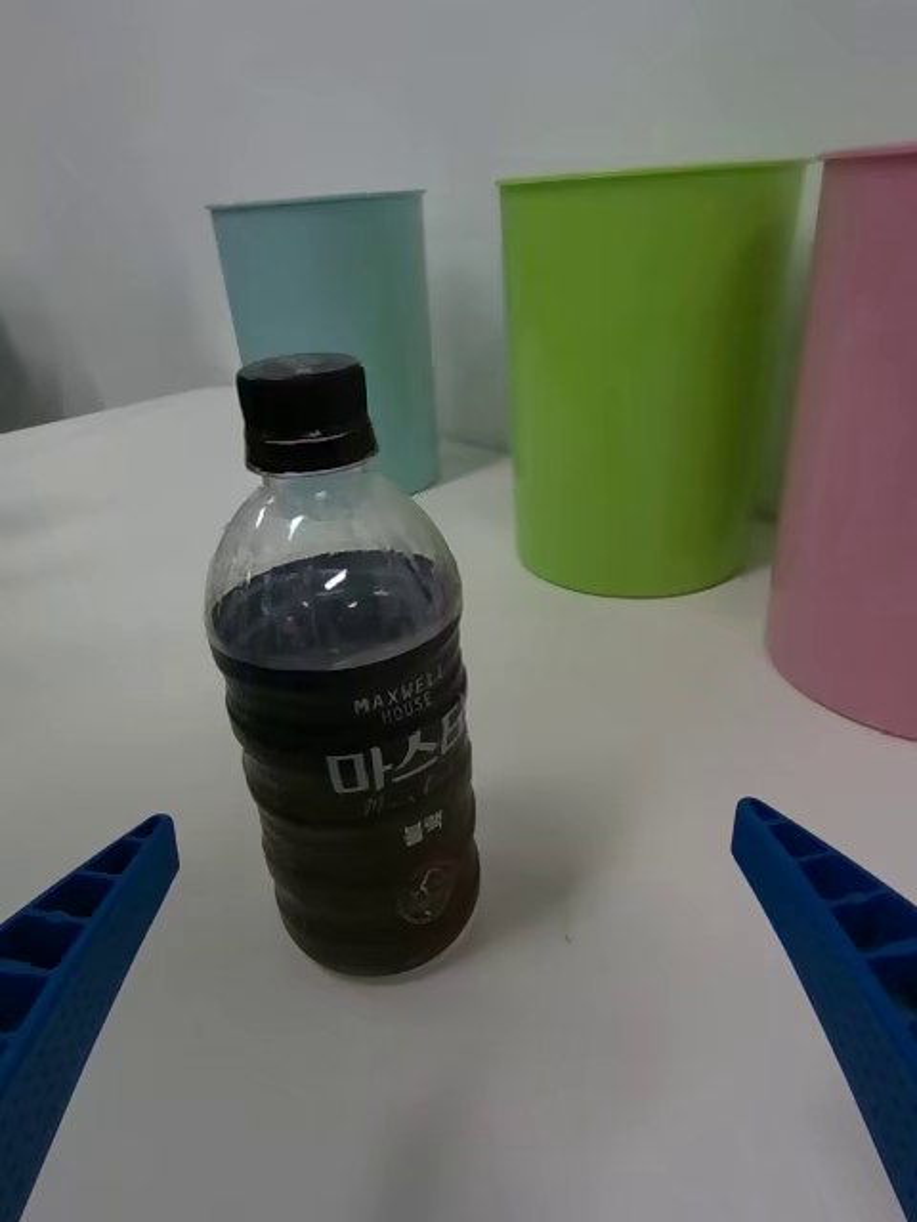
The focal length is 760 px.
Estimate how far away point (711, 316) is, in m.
0.37
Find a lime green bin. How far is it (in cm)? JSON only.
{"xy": [644, 373], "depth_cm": 38.1}
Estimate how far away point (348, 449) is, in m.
0.17
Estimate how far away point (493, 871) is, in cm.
27.3
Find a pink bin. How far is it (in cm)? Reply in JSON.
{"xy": [856, 440], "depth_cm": 29.3}
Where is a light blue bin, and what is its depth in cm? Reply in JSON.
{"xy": [329, 325], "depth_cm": 53.2}
